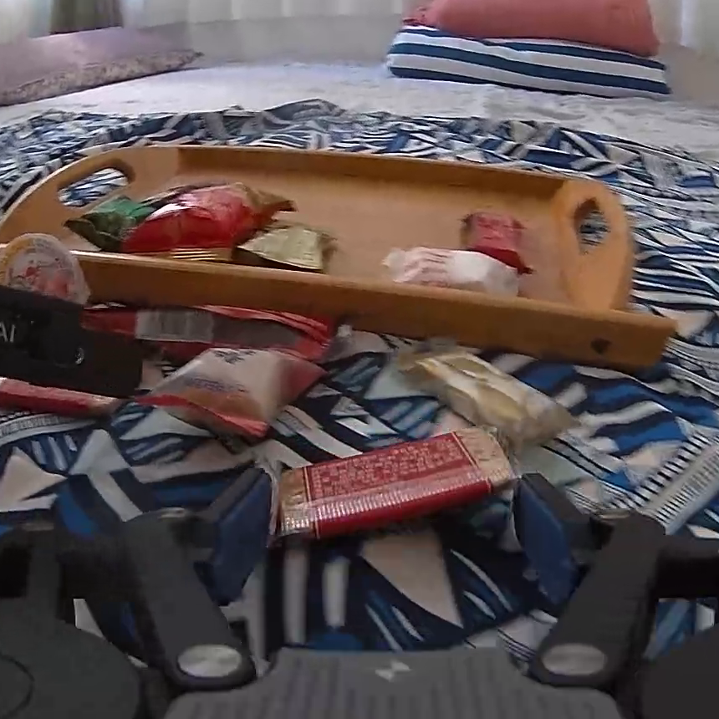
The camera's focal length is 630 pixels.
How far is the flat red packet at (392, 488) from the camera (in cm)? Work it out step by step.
Actual span ≈ 1.9 cm
Endpoints: (383, 448), (400, 521)
Span in the image = √((400 − 383)² + (521 − 448)²) = 75 px
Depth = focal length × actual span / span in the image = 630 × 1.9 / 75 = 16.0 cm
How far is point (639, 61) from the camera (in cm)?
127.2
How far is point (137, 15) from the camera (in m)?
1.707
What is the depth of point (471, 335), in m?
0.259
